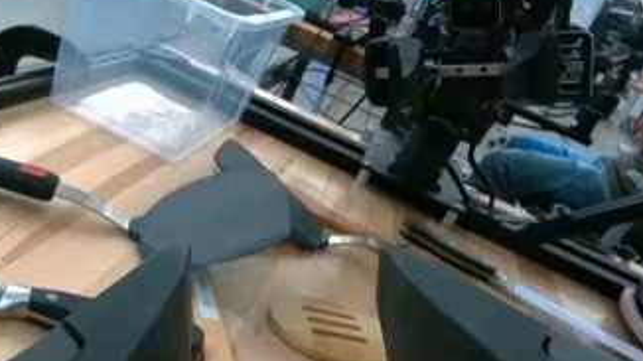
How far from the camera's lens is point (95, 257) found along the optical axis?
0.387m

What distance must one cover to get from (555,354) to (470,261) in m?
0.594

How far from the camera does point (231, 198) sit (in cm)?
43.8

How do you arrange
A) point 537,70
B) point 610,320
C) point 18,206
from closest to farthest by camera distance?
1. point 18,206
2. point 537,70
3. point 610,320

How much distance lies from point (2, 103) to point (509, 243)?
59.2 centimetres

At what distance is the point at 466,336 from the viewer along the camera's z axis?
0.077m

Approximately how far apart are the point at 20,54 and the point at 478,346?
0.674m

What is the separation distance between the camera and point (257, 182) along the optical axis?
1.466 feet

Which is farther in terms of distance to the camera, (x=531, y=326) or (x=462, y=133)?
(x=462, y=133)

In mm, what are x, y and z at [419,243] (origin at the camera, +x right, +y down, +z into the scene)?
(95, 64, 670)

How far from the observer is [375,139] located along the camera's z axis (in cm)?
80.0

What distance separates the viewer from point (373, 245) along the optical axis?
59.6 centimetres

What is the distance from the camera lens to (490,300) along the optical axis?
0.087m

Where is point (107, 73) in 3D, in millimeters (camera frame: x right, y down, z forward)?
(-193, -96, 552)

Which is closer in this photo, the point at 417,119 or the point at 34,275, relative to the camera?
the point at 34,275

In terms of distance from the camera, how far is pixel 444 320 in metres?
0.082

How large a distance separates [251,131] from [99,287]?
1.479ft

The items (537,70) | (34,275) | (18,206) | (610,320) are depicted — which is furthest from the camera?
(610,320)

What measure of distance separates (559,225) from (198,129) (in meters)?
0.460

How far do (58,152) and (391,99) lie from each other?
30.7 centimetres

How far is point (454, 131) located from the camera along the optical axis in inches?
28.72

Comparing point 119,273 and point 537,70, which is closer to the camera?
point 119,273

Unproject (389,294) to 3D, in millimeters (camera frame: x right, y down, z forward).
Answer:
(10, 18, 102)
